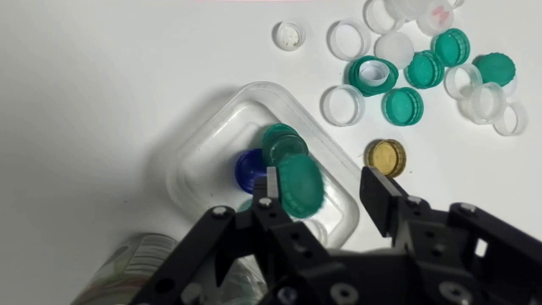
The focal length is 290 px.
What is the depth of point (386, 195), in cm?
13.1
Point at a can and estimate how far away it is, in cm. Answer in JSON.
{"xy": [121, 276], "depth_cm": 15.1}
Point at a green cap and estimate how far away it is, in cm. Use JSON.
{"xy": [424, 71], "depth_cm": 31.2}
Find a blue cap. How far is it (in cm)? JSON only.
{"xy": [251, 167], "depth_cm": 24.5}
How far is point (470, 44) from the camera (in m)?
0.330
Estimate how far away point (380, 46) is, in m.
0.296
